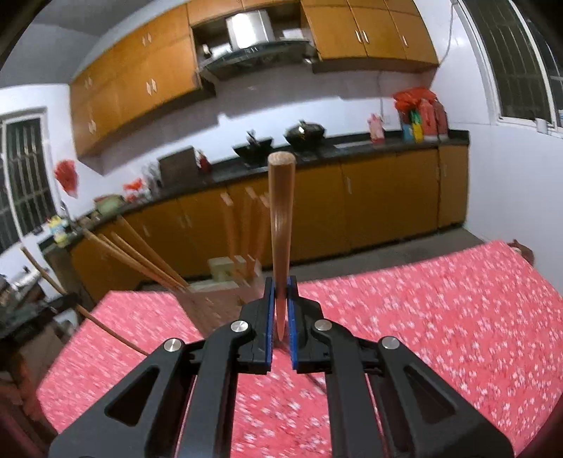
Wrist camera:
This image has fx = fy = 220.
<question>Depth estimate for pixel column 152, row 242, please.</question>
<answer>Approximately 1568 mm.</answer>
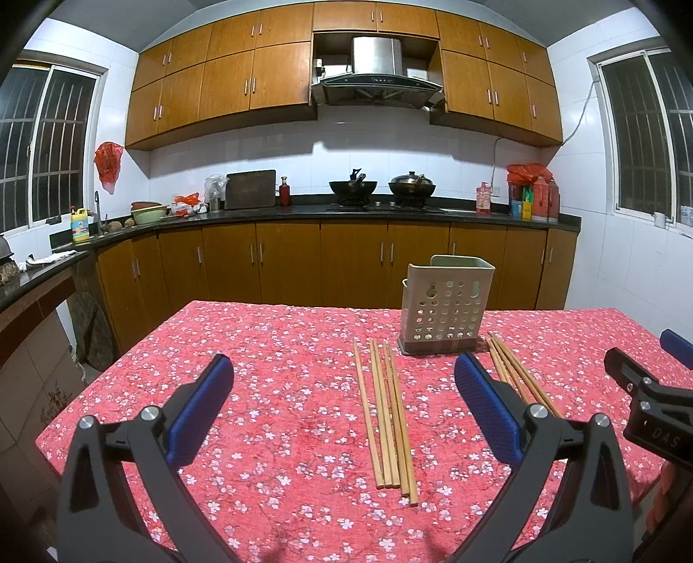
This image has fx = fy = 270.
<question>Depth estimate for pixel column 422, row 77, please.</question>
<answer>Approximately 1641 mm.</answer>
